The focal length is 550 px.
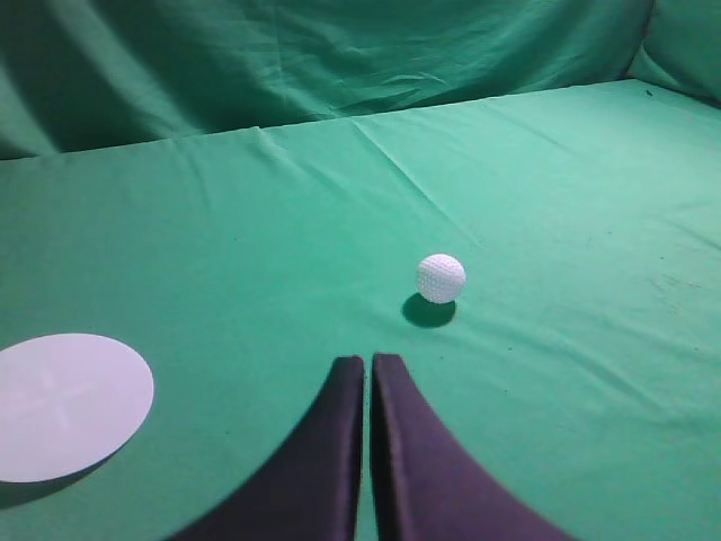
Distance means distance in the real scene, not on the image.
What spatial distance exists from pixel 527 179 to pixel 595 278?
0.625 ft

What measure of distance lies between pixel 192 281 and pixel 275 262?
0.243 ft

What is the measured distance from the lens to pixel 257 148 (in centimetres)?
70.5

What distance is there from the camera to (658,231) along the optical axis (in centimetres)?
56.5

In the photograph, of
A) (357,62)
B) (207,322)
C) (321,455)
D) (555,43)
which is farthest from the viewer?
(555,43)

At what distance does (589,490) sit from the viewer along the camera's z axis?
12.92 inches

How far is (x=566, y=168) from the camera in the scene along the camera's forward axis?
68.2cm

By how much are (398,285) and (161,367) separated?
0.658 ft

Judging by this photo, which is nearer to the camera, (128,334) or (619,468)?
(619,468)

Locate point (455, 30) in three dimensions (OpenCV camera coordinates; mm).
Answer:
(141, -328, 831)

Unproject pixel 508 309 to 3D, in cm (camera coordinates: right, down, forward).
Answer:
(12.2, 4.8, 45.9)

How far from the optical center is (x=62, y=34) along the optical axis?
63.2 cm

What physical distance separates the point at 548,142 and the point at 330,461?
0.74m

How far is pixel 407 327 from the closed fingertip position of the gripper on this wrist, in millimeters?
320

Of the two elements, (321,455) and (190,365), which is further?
(190,365)

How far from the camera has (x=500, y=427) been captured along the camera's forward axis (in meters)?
0.36

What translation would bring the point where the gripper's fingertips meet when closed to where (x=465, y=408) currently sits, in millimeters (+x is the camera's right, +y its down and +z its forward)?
(68, 74, 254)

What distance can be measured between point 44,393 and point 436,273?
0.940ft

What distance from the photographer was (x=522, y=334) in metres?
0.43

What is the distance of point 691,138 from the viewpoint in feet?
2.54

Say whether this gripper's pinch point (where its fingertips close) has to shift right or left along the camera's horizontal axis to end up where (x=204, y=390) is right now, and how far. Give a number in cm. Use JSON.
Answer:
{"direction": "left", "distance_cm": 10.9}

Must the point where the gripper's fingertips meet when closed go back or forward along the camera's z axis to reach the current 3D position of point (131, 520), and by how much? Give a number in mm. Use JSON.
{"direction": "forward", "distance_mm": 185}

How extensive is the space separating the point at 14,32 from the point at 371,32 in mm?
436

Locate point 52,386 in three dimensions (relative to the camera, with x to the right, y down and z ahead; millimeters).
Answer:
(-204, 90, 371)

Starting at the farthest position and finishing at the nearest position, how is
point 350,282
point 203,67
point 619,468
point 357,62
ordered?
point 357,62
point 203,67
point 350,282
point 619,468

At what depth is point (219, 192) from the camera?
1.991 feet

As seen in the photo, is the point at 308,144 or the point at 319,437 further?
the point at 308,144
